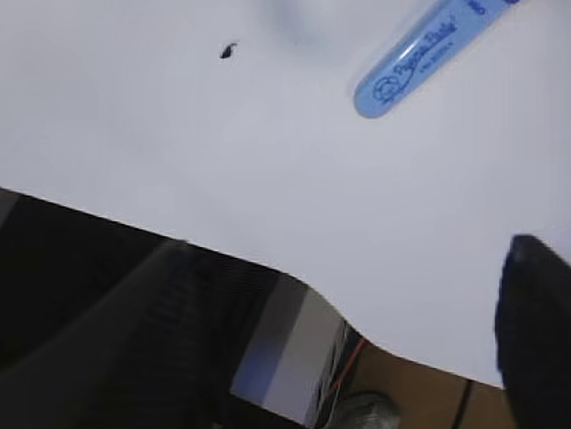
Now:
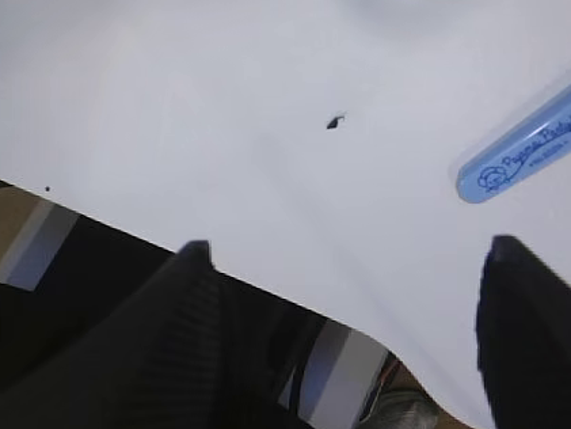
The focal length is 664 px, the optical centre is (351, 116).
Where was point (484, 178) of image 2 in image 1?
[379, 90]
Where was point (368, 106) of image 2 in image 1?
[261, 30]
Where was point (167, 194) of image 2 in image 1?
[68, 146]
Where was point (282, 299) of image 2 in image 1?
[199, 247]
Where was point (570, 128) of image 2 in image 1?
[452, 28]
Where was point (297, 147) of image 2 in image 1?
[196, 81]
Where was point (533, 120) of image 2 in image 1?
[420, 24]
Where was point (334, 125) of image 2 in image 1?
[227, 54]
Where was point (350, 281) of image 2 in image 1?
[263, 216]
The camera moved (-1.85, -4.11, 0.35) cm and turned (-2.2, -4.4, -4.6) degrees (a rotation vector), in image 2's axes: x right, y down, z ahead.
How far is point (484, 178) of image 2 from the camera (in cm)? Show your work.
Match in image 1: (379, 90)
Lens distortion: small
Corrected for the turn = (379, 90) rotated by (2.2, 4.4, 4.6) degrees = (433, 69)
Parallax in y = 69 - 178 = -109 px
Pixels from centre = 69 - 116 = -47 px
Depth = (focal length * move down - pixels from centre * move ahead) / parallax = (664 * (-4.11) - (-47) * 0.35) / (-109) = (-2729.04 - (-16.45)) / (-109) = -2712.59 / (-109) = 24.9 cm
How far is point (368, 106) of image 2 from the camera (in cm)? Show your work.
Match in image 1: (261, 30)
Lens distortion: small
Corrected for the turn = (261, 30) rotated by (2.2, 4.4, 4.6) degrees = (320, 0)
Parallax in y = 0 - 106 = -106 px
Pixels from centre = 0 - 116 = -116 px
Depth = (focal length * move down - pixels from centre * move ahead) / parallax = (664 * (-4.11) - (-116) * 0.35) / (-106) = (-2729.04 - (-40.6)) / (-106) = -2688.44 / (-106) = 25.4 cm
